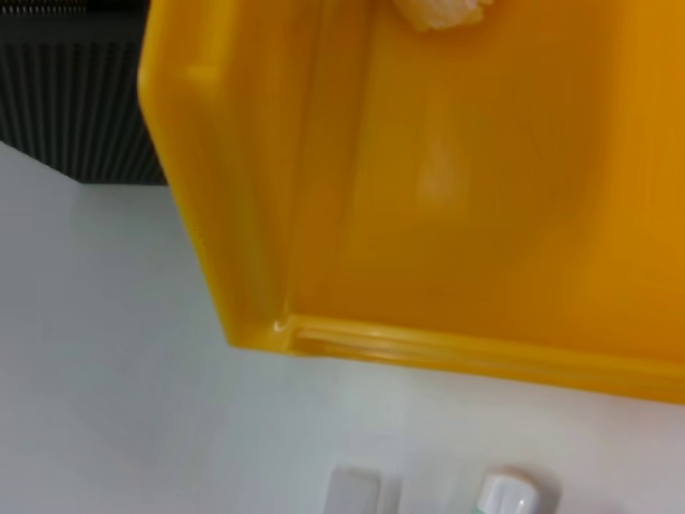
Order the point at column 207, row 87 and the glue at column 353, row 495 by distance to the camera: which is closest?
point at column 207, row 87
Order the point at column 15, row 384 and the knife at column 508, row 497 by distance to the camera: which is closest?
knife at column 508, row 497
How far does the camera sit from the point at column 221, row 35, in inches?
3.8
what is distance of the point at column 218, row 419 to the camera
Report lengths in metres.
0.200
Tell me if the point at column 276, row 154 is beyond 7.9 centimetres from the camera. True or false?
true
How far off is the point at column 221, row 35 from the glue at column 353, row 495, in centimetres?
14.2
